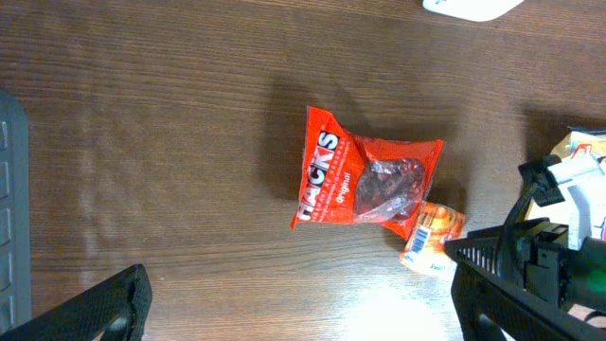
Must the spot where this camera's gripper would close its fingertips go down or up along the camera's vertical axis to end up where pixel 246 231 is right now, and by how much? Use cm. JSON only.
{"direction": "down", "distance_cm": 3.0}

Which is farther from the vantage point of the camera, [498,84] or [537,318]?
[498,84]

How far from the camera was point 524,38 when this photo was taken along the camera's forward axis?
35.7 centimetres

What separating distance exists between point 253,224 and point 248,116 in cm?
11.4

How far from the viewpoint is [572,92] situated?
0.378m

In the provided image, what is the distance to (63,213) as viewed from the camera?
0.292 meters

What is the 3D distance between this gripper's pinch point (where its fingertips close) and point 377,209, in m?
0.223

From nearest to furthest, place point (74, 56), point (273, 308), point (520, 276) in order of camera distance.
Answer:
point (520, 276) → point (74, 56) → point (273, 308)

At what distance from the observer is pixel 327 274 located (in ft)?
1.144

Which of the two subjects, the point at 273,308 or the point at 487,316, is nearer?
the point at 487,316

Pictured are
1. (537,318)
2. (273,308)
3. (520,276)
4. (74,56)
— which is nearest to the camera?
(537,318)

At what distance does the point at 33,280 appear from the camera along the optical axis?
0.294m

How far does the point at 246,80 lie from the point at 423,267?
0.895 feet

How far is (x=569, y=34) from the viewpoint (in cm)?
36.7

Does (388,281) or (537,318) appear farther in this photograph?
(388,281)

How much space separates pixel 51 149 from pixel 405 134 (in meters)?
0.356

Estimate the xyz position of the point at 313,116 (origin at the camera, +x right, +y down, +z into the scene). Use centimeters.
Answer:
(0.9, -5.0, 28.6)

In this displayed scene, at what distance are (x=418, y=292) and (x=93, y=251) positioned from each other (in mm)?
361

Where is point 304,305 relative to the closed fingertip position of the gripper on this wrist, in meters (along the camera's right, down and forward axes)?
(0.001, 0.119, 0.253)

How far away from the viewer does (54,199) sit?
0.289 m

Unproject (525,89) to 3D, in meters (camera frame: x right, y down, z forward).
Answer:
(0.266, -0.098, 0.366)

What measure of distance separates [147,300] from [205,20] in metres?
0.275

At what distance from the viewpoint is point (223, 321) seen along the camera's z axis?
334mm

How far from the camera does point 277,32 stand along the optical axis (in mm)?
308

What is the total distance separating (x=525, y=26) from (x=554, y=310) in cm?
40.8

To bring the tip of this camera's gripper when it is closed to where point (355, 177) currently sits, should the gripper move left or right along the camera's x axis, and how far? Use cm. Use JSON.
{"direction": "right", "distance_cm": 5.1}

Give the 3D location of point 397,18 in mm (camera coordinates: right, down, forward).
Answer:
(99, -164, 327)
